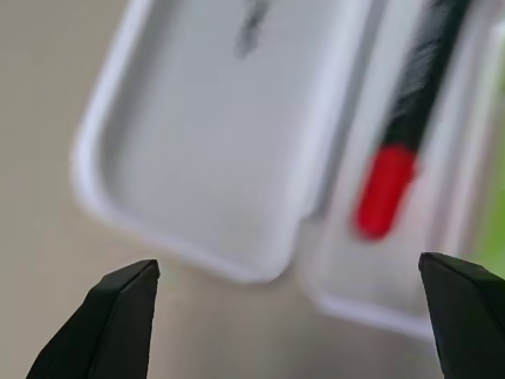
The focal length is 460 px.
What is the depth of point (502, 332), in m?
0.086
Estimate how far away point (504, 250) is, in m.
0.171
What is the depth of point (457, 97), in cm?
19.2
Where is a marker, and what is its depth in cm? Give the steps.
Position in the image: (394, 161)
Opposite edges: (397, 98), (431, 110)
Span in pixels = sqrt((431 - 397)^2 + (110 - 98)^2) = 36 px
True span: about 1.5 cm
Distance = focal length * true span / span in pixels = 460 * 1.5 / 36 = 19.2 cm
